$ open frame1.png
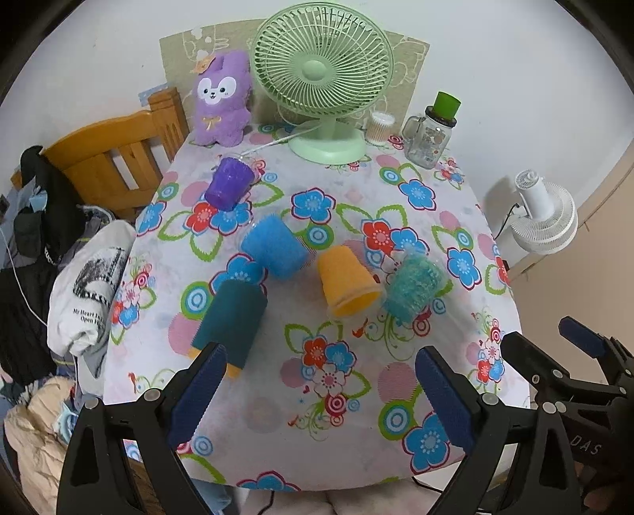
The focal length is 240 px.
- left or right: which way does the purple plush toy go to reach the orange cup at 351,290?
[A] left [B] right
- [B] right
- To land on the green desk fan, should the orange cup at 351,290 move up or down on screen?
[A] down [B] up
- [B] up
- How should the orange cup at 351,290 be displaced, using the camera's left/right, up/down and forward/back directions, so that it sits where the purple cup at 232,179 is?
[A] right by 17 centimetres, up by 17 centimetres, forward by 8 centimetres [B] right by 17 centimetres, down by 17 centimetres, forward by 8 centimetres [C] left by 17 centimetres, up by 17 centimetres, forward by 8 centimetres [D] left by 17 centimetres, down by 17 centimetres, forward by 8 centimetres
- [C] left by 17 centimetres, up by 17 centimetres, forward by 8 centimetres
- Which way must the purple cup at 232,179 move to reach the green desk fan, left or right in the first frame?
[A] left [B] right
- [B] right
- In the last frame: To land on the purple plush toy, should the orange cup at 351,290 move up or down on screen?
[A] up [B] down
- [A] up
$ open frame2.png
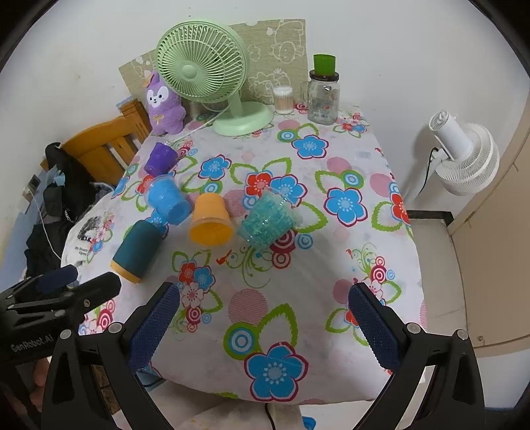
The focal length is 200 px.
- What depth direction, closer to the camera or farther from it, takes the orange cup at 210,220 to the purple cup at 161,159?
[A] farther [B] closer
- [A] farther
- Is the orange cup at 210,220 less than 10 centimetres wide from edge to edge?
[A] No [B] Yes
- [B] Yes
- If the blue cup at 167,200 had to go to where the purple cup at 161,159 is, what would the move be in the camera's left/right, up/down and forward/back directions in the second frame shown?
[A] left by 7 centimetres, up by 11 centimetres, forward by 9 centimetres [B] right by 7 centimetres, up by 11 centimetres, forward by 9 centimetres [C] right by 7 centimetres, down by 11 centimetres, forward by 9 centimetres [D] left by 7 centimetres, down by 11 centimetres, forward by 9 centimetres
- [A] left by 7 centimetres, up by 11 centimetres, forward by 9 centimetres
